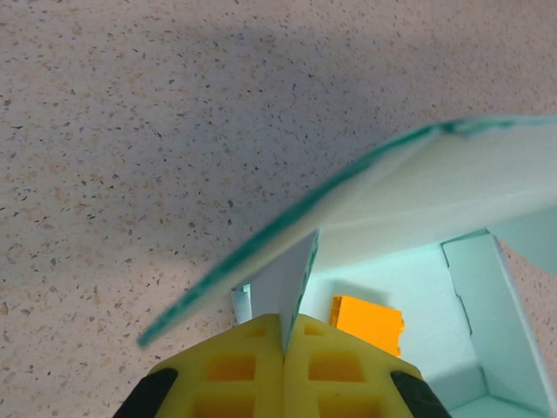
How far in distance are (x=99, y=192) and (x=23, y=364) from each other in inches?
3.59

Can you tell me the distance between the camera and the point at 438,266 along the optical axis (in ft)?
0.754

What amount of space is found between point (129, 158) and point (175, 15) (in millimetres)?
115

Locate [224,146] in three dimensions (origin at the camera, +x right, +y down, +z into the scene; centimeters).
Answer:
(-3.5, -4.0, 22.0)

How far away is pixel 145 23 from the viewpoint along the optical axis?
0.231 m

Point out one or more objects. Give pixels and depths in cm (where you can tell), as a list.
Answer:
- orange block [367, 322]: 19.2 cm
- paper box [418, 187]

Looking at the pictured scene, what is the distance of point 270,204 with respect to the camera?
0.711 feet

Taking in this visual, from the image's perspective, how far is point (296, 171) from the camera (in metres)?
0.229

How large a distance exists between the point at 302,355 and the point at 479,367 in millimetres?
207

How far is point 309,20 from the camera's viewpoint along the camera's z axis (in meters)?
0.273

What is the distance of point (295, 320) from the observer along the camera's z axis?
0.254ft

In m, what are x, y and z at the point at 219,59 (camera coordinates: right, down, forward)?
(-0.041, -0.105, 0.238)

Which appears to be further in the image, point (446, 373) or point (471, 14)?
point (471, 14)

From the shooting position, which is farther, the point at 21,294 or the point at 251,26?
the point at 251,26

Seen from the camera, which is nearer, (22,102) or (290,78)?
(22,102)

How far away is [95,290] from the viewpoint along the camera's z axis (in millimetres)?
176

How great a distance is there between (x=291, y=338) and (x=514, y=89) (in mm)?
360

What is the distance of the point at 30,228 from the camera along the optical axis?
176 mm
